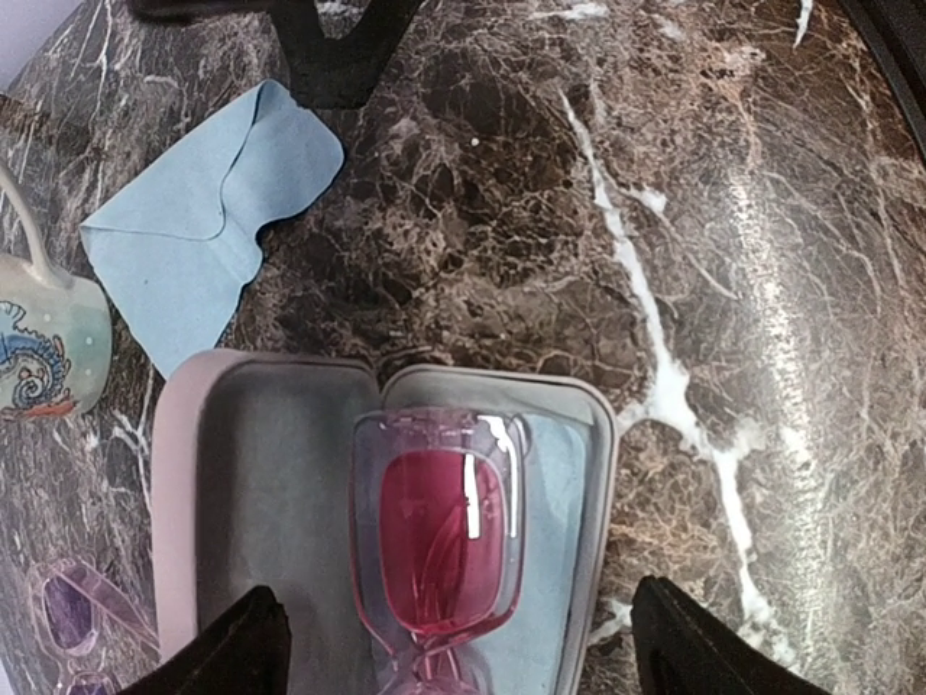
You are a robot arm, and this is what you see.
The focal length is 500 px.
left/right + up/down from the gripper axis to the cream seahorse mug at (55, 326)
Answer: The in-plane displacement from the gripper axis to the cream seahorse mug at (55, 326) amounts to 18.0 cm left and 2.6 cm up.
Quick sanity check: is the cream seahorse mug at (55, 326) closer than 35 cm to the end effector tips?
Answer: yes
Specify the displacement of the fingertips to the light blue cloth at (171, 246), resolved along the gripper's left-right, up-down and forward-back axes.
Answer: It's 12.9 cm left, 4.9 cm up and 13.5 cm forward.
